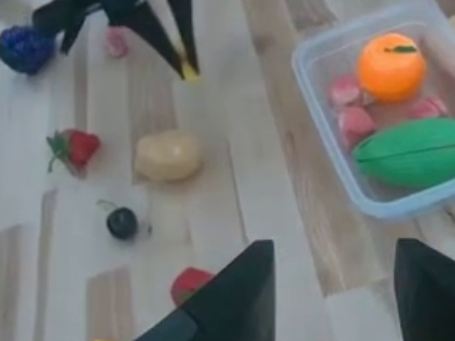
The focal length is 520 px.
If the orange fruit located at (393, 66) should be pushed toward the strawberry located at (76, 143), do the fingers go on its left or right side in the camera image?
right
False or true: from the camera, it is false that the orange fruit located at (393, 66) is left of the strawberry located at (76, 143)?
true
